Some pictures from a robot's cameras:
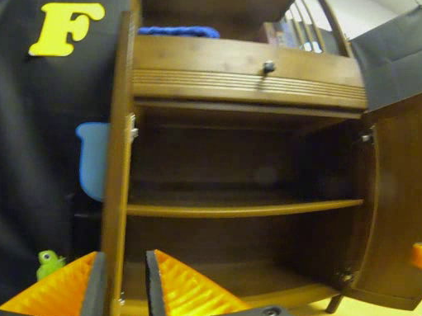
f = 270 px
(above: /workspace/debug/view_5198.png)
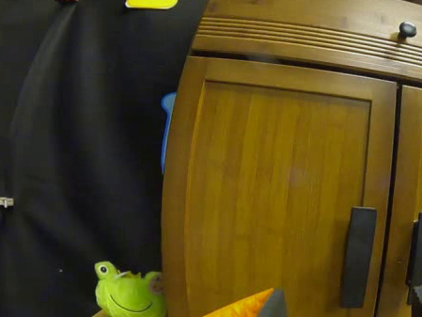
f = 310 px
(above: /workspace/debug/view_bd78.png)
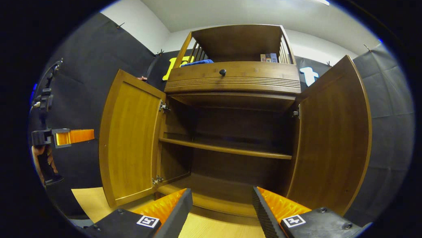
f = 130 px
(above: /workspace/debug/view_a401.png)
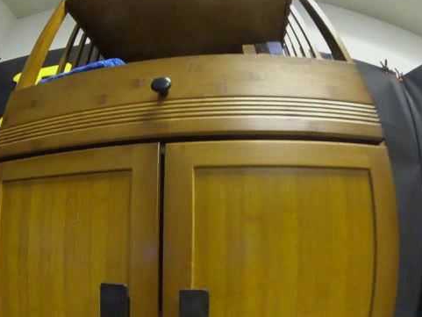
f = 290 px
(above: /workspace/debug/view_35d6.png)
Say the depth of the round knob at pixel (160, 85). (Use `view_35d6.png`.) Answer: ~14.1in
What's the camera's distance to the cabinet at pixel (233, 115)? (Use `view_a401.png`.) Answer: ~32.6in
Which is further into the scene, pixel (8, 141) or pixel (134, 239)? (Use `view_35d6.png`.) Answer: Pixel (8, 141)
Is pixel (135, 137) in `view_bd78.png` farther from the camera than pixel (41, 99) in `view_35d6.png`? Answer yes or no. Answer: Yes
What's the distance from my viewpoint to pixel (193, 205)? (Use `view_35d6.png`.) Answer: ~12.2in
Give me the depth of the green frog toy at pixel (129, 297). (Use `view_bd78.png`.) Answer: ~18.7in
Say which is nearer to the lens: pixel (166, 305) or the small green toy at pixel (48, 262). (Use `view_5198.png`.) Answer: Pixel (166, 305)
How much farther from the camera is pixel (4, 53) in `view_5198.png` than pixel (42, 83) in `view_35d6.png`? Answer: 11.3in
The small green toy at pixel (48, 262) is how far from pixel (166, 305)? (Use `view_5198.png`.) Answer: ~21.4in
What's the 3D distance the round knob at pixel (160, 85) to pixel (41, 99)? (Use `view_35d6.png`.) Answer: ~8.3in
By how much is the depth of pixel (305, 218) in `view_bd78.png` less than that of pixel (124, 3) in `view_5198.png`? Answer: 22.8in
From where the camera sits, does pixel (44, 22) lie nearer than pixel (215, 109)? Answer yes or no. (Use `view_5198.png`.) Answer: No
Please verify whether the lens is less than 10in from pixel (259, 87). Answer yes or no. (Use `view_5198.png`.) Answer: No
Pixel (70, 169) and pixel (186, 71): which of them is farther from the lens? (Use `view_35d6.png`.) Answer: Pixel (186, 71)
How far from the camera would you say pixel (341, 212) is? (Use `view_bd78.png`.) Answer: ~13.1in
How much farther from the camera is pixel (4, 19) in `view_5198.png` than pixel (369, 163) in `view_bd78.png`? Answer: 15.1in
